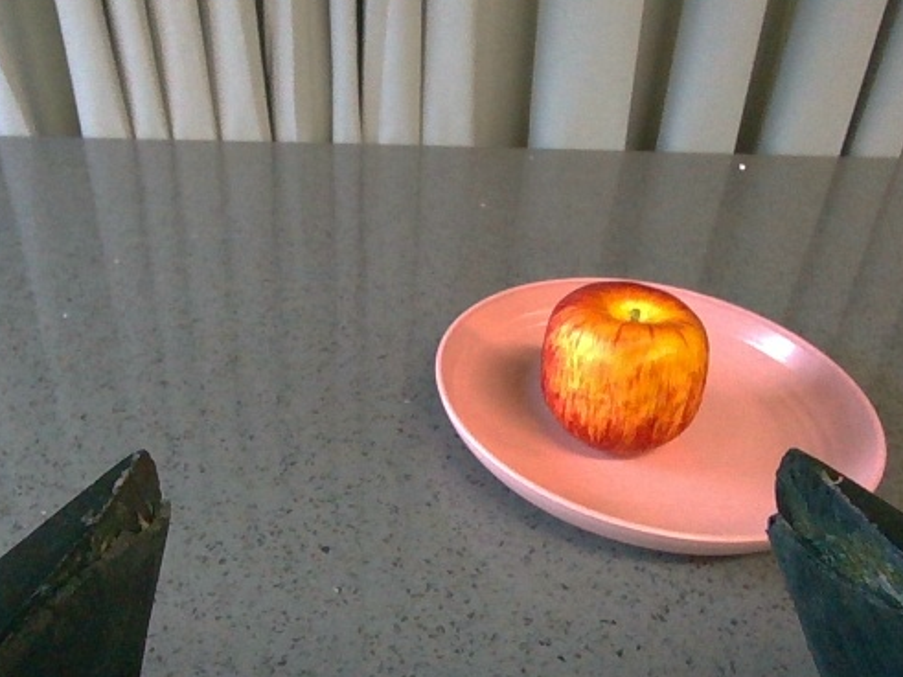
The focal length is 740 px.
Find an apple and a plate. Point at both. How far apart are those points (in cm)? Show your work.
Apple: pixel (624, 365), depth ≈ 29.1 cm
Plate: pixel (758, 471), depth ≈ 32.0 cm
Gap in the image plane ≈ 8.5 cm
Depth gap = 32.0 − 29.1 = 2.9 cm
Distance = √(gap in the image plane² + depth gap²) = √(8.5² + 2.9²) = 9.0 cm
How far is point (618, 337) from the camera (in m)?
0.293
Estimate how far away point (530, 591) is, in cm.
26.9
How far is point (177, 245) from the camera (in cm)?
52.9
